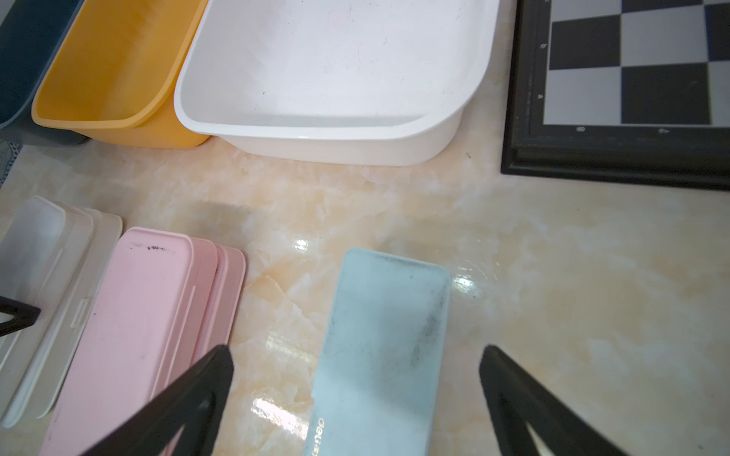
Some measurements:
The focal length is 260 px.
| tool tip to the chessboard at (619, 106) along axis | 3.7 inches. |
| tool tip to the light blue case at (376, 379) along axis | 0.9 inches. |
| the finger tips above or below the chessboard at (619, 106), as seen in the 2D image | Below. |
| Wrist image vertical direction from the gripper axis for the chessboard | Up. |
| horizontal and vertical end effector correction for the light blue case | Right by 0.4 inches; down by 1.6 inches. |
